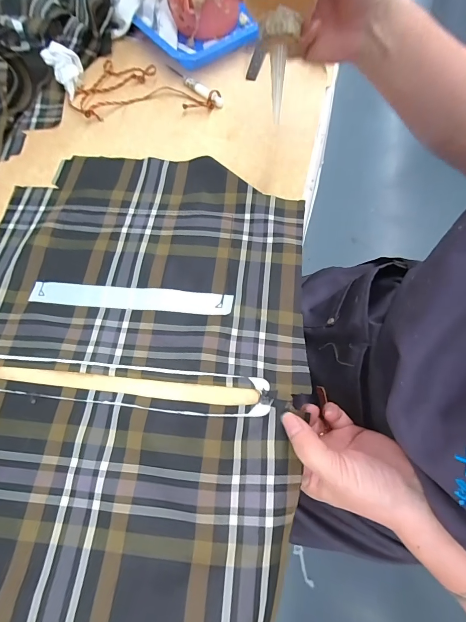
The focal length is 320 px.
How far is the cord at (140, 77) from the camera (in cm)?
46.1
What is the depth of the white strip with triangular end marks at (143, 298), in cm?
33.2
